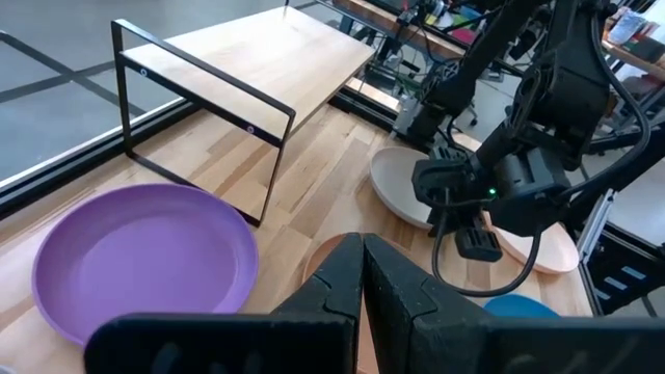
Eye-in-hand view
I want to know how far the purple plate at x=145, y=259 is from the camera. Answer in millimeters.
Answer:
That's 351 mm.
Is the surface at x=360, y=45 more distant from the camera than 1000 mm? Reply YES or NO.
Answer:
NO.
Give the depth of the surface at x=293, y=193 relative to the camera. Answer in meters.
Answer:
About 0.501 m.
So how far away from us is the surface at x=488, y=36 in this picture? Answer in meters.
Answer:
0.547 m, roughly.
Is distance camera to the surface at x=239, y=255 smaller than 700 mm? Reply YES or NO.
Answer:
YES.
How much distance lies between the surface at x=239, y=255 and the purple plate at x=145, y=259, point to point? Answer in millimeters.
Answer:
Straight line: 95 mm.
